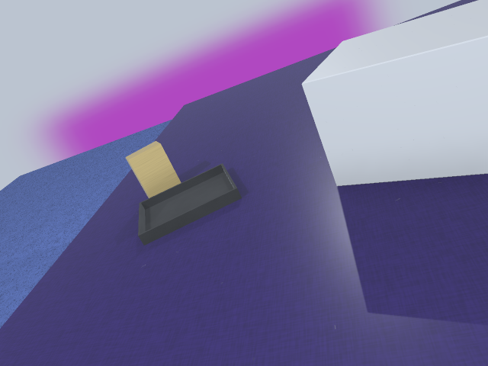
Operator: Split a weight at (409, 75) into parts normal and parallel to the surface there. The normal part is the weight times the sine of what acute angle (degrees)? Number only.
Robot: 0
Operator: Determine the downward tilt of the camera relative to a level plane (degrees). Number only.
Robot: 24
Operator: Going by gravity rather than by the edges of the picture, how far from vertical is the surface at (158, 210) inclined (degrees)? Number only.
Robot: 90
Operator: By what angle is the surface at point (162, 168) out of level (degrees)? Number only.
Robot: 90
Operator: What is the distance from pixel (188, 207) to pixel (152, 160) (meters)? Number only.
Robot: 0.087
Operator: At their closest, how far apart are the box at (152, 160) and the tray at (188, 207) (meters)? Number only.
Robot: 0.014
